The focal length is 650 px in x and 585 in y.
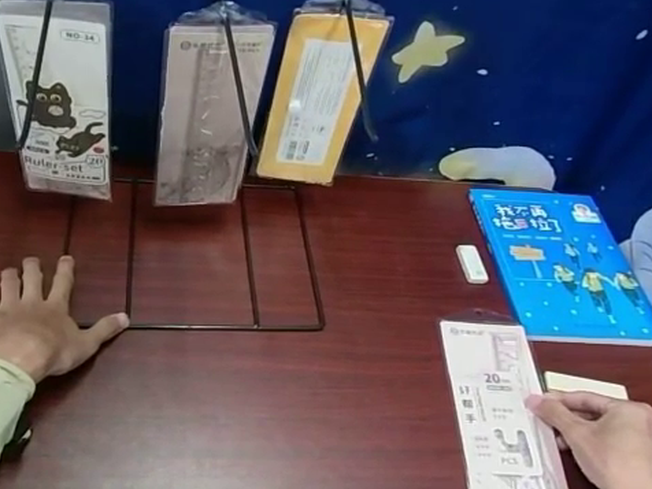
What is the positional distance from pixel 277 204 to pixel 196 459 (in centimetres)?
32.4

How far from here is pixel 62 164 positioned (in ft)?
1.855

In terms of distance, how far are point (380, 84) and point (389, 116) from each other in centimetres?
5.4

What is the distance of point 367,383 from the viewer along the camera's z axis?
0.613 metres

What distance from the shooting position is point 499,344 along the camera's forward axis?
66.8 cm

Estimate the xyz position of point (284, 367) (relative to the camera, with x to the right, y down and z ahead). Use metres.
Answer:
(-0.039, 0.125, 0.601)

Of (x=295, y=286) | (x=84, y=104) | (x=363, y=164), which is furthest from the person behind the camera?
(x=363, y=164)

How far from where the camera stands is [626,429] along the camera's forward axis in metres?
0.555

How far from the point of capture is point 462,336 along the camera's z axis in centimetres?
66.7

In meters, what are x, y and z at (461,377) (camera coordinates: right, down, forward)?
(0.123, 0.136, 0.635)

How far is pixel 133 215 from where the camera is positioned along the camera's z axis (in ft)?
2.202

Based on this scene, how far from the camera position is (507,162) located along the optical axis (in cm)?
79.7

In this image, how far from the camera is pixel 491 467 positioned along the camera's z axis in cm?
58.0

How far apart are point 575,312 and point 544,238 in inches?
4.23

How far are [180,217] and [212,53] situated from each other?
0.244 m

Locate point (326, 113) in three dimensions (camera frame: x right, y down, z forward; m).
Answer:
(0.000, -0.138, 0.617)

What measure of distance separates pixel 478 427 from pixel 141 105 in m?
0.456

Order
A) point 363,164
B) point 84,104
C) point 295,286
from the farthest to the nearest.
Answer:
point 363,164 → point 295,286 → point 84,104

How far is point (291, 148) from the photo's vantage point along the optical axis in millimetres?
646

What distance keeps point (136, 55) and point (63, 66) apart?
3.85 inches

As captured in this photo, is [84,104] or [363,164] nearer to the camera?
[84,104]

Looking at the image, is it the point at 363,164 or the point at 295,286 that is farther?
the point at 363,164
